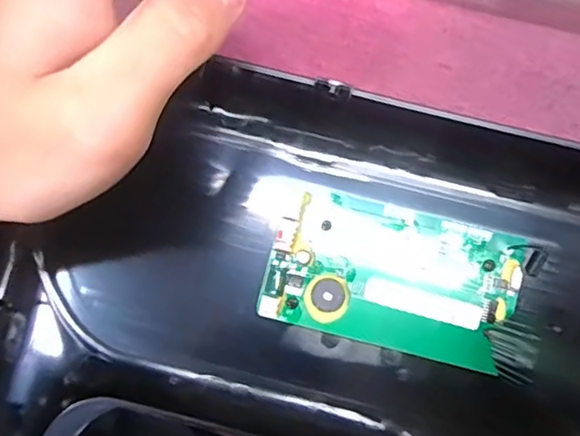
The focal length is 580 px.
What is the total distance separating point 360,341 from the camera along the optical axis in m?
0.25

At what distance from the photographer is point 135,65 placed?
0.13 metres

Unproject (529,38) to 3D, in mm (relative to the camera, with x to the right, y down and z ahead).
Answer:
(113, -85, 277)

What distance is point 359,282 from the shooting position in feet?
0.83

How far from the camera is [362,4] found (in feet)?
0.91

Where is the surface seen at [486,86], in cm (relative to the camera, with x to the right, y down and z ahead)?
(9.2, -6.1, 27.2)

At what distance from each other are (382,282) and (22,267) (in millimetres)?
153

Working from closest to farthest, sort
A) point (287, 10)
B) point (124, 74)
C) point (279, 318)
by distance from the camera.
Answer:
point (124, 74), point (279, 318), point (287, 10)

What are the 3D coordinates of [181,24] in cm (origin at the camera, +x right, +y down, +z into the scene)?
(-2.6, -4.6, 13.6)

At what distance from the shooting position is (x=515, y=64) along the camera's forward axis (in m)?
0.28

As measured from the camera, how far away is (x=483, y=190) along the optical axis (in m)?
0.26

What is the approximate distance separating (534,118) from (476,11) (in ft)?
0.19

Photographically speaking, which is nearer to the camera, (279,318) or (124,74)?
(124,74)

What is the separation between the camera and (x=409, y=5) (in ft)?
0.91

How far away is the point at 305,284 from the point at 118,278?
0.270 feet

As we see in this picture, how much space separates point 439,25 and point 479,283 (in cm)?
12.2

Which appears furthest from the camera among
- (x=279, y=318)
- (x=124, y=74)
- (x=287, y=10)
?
(x=287, y=10)

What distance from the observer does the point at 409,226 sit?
0.26 meters

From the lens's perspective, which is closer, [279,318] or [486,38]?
[279,318]

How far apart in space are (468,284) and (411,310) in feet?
0.09

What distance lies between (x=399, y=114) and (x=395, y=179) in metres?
0.03

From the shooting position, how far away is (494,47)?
27.5 centimetres

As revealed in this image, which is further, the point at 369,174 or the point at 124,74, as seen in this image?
the point at 369,174
